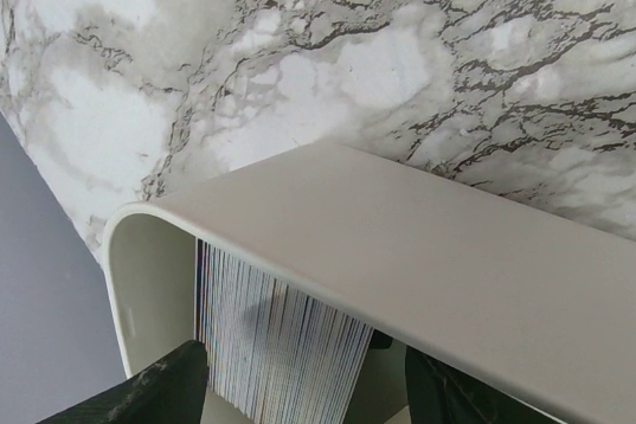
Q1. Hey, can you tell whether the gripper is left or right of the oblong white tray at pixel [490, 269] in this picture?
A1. left

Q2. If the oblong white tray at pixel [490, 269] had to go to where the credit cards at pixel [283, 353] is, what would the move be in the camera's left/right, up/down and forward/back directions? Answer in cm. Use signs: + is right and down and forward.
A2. [-5.0, 2.4, 3.8]

